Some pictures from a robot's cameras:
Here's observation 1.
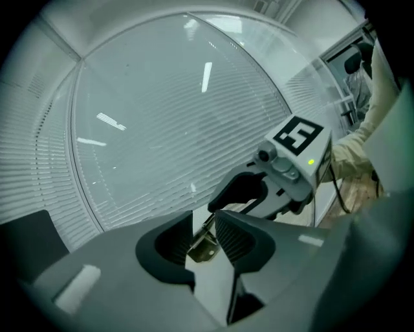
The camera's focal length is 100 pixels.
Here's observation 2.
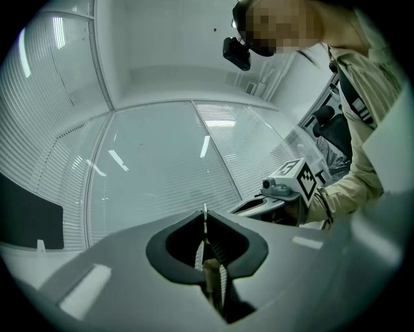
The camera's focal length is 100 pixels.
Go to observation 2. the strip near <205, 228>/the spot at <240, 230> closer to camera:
the spot at <240, 230>
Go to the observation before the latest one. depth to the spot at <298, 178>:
3.4 in
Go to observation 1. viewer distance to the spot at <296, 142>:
3.4 in
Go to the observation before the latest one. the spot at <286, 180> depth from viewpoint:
3.8 in
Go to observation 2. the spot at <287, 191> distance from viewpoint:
5.3 in
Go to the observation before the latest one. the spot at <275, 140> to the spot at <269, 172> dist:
1.6 in
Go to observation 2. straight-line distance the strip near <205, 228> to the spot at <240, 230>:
2.0 in
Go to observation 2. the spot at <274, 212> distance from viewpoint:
5.2 in
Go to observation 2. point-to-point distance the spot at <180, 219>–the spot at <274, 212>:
5.9 in
